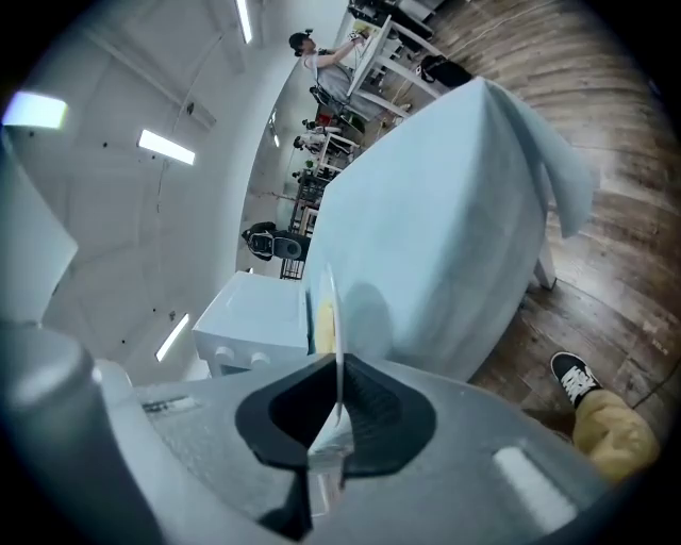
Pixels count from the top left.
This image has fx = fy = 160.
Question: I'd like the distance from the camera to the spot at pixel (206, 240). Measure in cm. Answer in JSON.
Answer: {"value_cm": 307.1}

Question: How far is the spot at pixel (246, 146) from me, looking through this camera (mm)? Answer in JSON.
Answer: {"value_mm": 2642}

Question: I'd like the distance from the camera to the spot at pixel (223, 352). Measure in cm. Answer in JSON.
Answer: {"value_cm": 25.2}

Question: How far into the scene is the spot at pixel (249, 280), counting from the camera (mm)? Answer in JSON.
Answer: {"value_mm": 480}

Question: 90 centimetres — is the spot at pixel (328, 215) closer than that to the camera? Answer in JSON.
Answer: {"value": true}

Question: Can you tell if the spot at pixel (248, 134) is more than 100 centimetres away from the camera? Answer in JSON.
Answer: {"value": true}

